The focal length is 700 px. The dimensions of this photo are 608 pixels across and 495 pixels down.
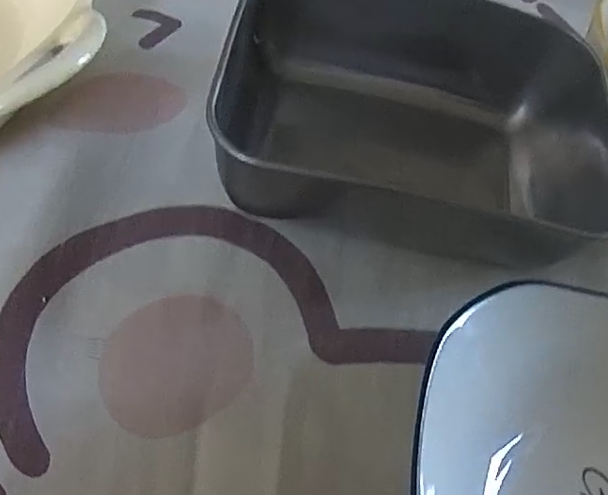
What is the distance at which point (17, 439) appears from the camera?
18.3 centimetres

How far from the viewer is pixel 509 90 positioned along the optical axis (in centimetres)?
27.3

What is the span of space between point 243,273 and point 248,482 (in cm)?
6.7

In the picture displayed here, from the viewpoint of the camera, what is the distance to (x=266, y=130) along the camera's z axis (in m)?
0.256

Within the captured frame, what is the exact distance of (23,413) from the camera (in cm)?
18.7

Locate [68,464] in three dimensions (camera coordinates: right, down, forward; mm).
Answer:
(-68, 56, 182)

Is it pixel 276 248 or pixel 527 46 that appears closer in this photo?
pixel 276 248

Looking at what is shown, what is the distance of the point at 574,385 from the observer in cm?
18.7

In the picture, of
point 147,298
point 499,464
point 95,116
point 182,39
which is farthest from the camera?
point 182,39

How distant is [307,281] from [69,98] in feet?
0.378

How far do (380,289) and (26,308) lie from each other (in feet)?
0.371

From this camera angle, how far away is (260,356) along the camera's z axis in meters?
0.210

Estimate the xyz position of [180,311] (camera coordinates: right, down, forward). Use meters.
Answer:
(-0.038, 0.018, 0.213)

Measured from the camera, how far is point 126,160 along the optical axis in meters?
0.238

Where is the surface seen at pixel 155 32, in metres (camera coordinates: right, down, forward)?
(-0.062, -0.089, 0.273)

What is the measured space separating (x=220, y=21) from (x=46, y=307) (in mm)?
141

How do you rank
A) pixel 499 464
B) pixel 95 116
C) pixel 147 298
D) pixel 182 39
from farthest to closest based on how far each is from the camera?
pixel 182 39, pixel 95 116, pixel 147 298, pixel 499 464

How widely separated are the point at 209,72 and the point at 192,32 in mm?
25

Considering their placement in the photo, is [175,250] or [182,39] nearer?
[175,250]

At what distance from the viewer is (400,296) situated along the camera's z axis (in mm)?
230

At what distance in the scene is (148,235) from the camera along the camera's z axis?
0.225 metres

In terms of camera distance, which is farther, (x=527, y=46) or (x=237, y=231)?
(x=527, y=46)

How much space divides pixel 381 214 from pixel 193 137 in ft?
0.253
